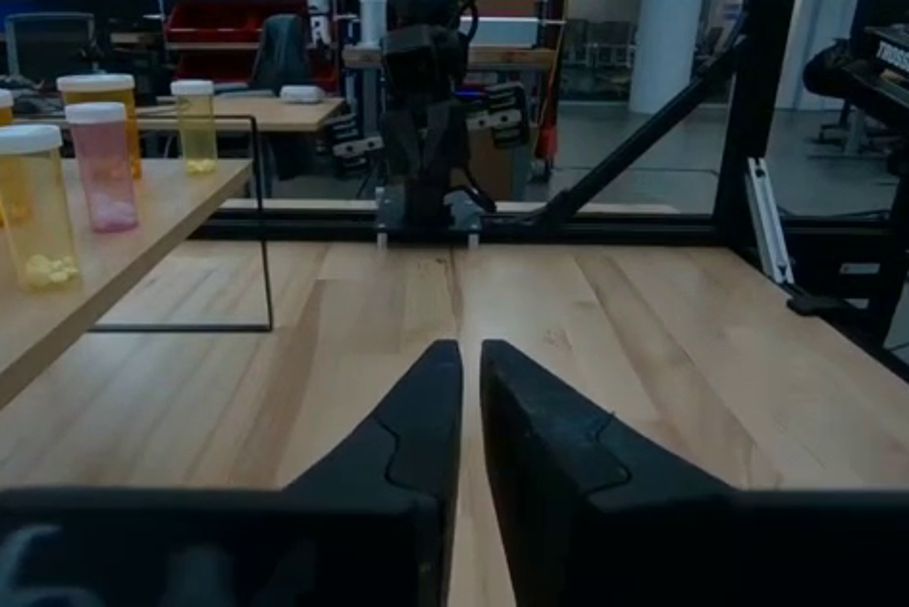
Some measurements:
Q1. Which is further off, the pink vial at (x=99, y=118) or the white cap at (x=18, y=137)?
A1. The pink vial is further.

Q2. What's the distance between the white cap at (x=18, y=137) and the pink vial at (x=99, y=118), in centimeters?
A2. Roughly 7.4 cm in a straight line.

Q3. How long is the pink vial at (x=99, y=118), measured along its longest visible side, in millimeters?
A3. Around 64 mm long.

